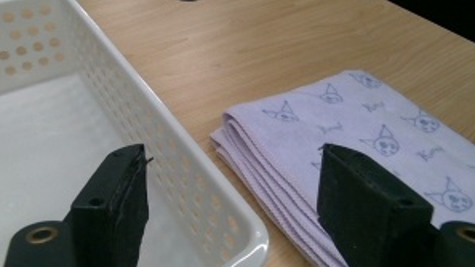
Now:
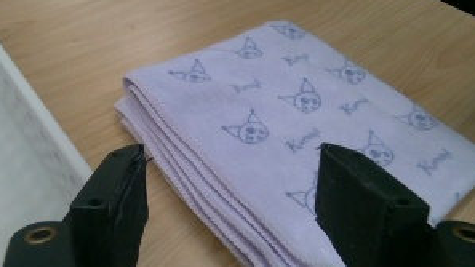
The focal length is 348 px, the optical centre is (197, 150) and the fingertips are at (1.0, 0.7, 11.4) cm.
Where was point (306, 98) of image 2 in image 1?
[384, 143]
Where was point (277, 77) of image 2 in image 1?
[358, 122]
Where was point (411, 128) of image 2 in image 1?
out of view
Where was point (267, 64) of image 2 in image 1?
[348, 110]
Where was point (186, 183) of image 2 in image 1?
[282, 210]
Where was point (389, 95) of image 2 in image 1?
[463, 145]
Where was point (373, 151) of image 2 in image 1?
[451, 196]
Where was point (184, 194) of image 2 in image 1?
[280, 219]
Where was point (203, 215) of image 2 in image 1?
[299, 239]
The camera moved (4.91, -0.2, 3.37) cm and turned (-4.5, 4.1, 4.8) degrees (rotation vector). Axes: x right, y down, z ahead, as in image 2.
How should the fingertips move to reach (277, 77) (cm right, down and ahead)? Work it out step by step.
In image 1: (358, 122)
Lens distortion: small
Corrected for the turn = (358, 122) rotated by (4.5, -4.1, -4.8) degrees = (326, 83)
Disparity in x = 326 − 277 = 49 px
Pixels from centre = 326 − 197 = 129 px
Depth = (focal length × move right − pixels from centre × move ahead) ÷ disparity = (348 × 4.91 − 129 × 3.37) ÷ 49 = (1708.68 − 434.73) ÷ 49 = 1273.95 ÷ 49 = 26.0 cm
Right of the camera = (x − centre x) × depth ÷ focal length = (277 − 197) × 26.0 ÷ 348 = 6.0 cm
Down from the camera = (y − centre y) × depth ÷ focal length = (77 − 150) × 26.0 ÷ 348 = -5.5 cm
From the fingertips = (right, down, depth) − fingertips = (6.0, -5.5, 26.0) − (1.0, 0.7, 11.4) = (5.0, -6.2, 14.6) cm
Would closing now pinch that exact spot? no
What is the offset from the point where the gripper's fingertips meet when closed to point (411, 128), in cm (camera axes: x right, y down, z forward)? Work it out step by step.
In image 1: out of view, so can't triangulate
Depth by eye ≈ 23.2 cm
Right of the camera = (x − centre x) × depth ÷ focal length = (411 − 197) × 23.2 ÷ 348 = 14.3 cm
Down from the camera = (y − centre y) × depth ÷ focal length = (128 − 150) × 23.2 ÷ 348 = -1.5 cm
From the fingertips = (right, down, depth) − fingertips = (14.3, -1.5, 23.2) − (1.0, 0.7, 11.4) = (13.3, -2.2, 11.8) cm
Would closing now pinch that exact spot? no
